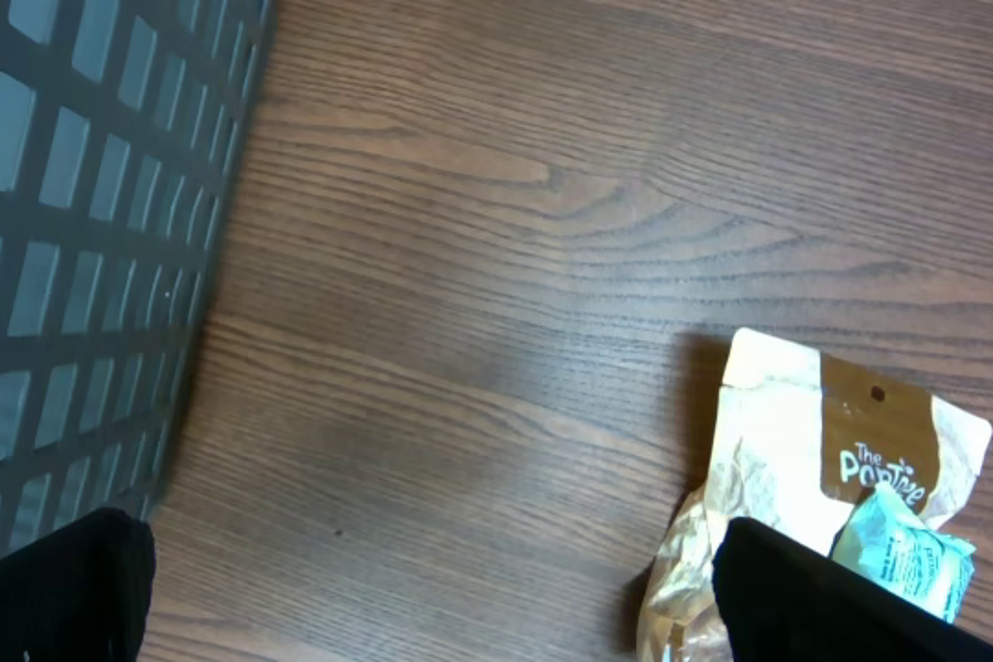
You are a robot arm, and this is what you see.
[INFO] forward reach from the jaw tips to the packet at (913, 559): 10.2cm
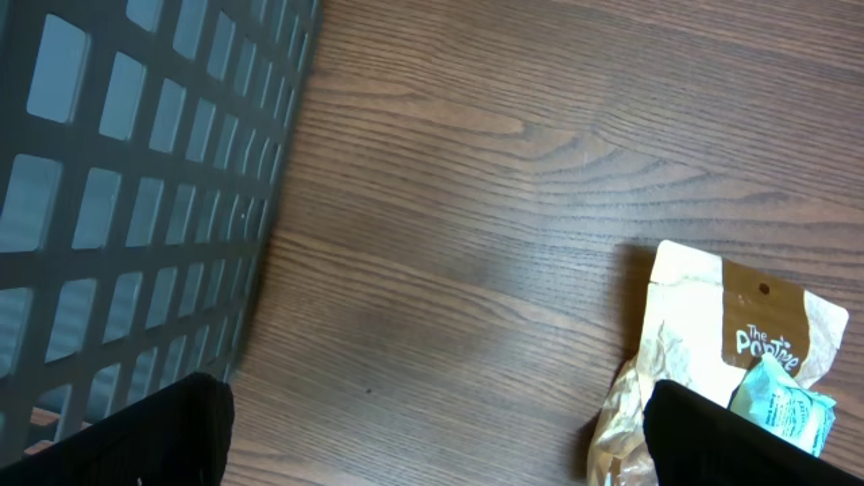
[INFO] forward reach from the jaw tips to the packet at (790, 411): 10.3cm
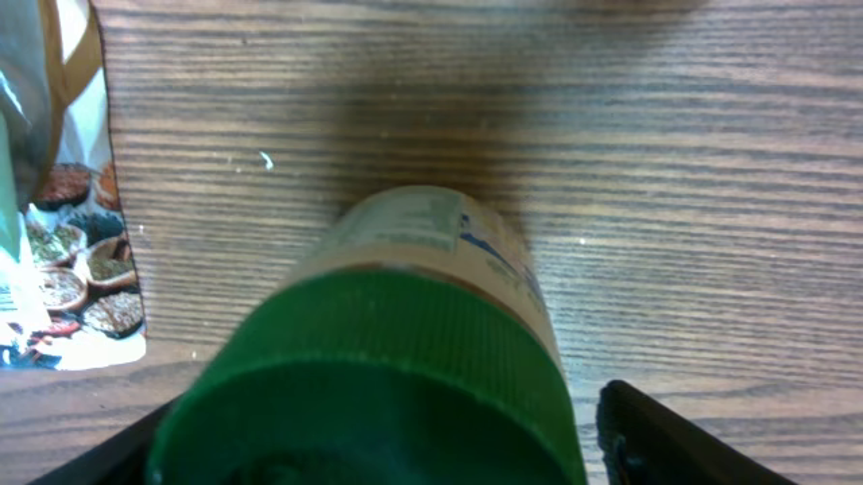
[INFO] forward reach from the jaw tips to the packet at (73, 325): 4.5cm
